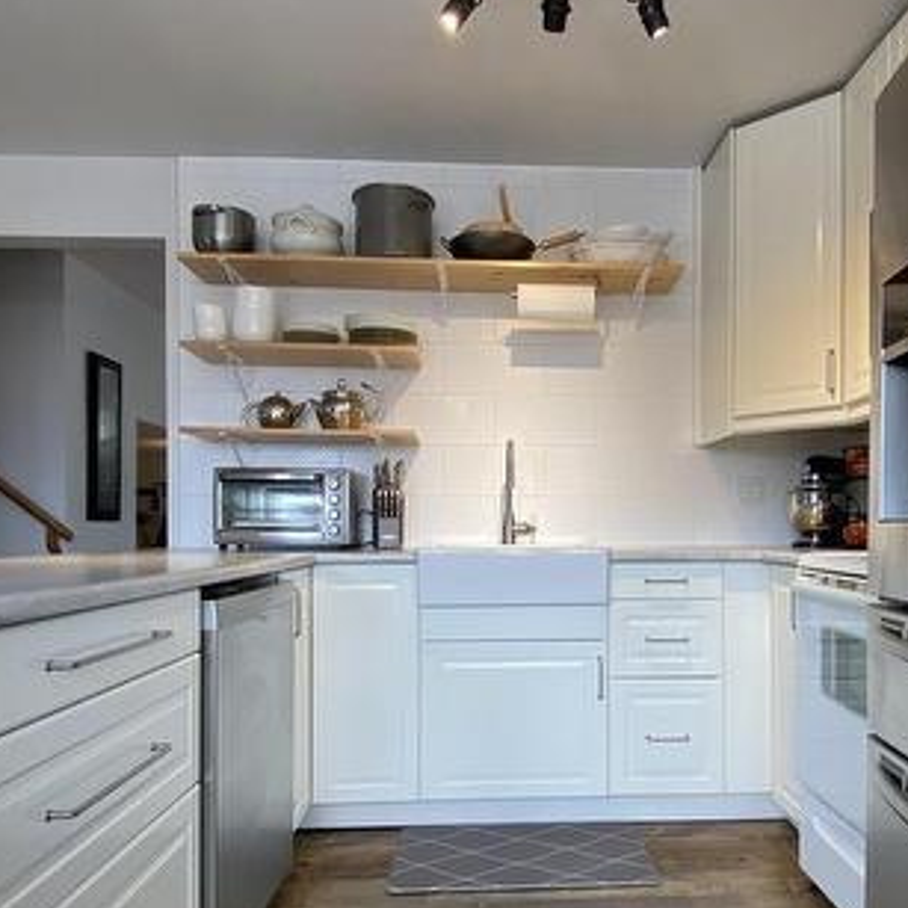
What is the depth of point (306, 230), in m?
2.96
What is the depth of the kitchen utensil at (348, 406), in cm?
315.4
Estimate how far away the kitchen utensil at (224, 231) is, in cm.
295.3
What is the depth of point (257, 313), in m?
3.03
